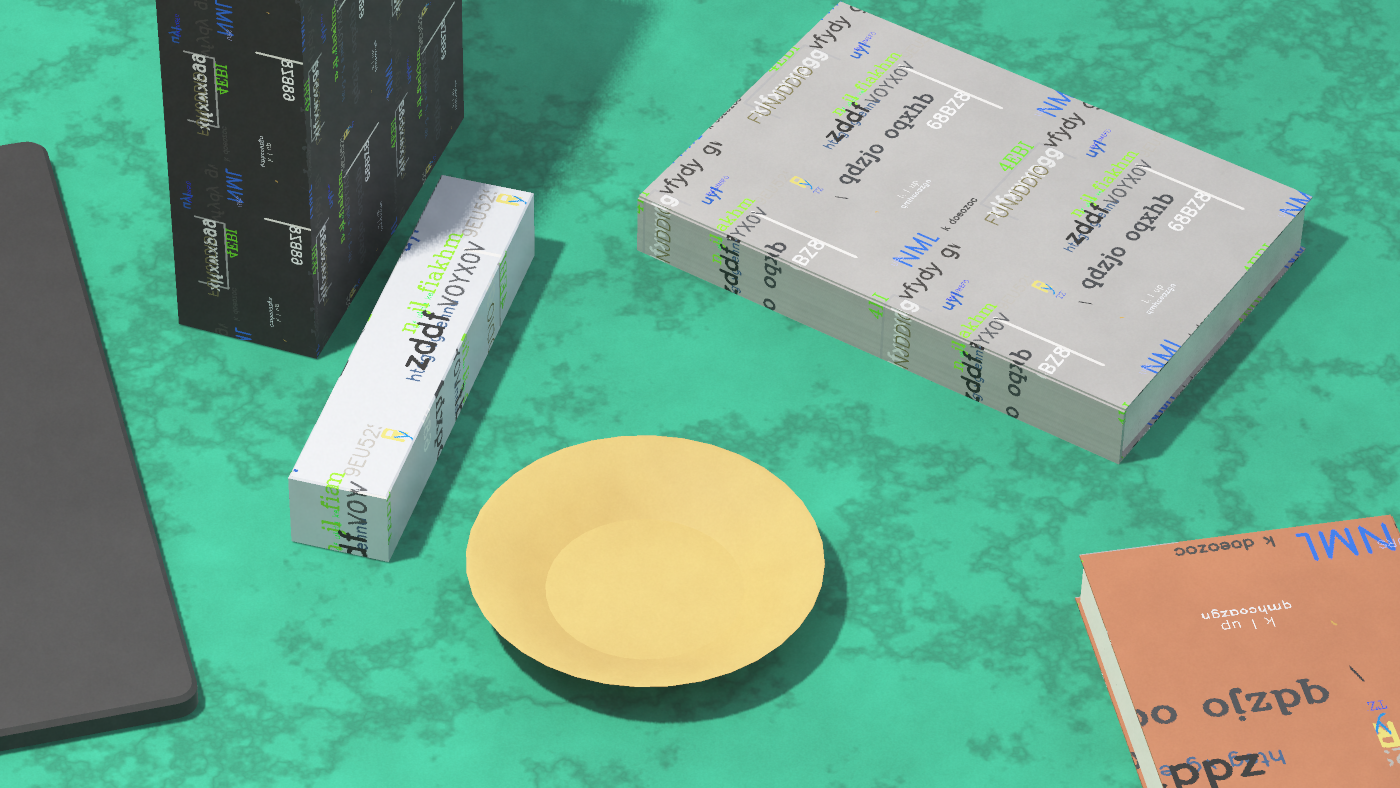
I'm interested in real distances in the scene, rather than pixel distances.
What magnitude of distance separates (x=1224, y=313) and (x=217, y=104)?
43.1cm

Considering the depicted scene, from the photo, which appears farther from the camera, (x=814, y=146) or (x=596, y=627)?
(x=814, y=146)

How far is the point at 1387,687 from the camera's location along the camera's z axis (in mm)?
1918

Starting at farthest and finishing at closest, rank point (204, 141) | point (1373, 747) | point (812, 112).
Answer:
point (812, 112), point (204, 141), point (1373, 747)

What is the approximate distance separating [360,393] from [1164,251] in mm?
348

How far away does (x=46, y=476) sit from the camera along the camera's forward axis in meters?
2.01

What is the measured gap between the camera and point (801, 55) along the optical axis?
7.181 feet

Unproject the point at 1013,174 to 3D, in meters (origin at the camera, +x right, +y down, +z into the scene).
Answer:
(0.134, -0.094, 2.132)

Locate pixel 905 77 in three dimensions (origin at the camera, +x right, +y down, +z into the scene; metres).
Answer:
(0.090, -0.138, 2.179)

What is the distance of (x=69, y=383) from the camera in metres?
2.05

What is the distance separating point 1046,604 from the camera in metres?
1.98

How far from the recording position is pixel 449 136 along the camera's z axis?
7.169 feet

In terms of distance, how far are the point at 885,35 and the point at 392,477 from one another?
357mm

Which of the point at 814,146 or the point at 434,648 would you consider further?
the point at 814,146

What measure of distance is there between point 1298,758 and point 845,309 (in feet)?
1.01

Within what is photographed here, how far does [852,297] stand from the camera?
6.813 feet

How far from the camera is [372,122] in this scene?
2077mm

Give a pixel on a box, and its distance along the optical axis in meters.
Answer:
(412, 369), 2.025 meters
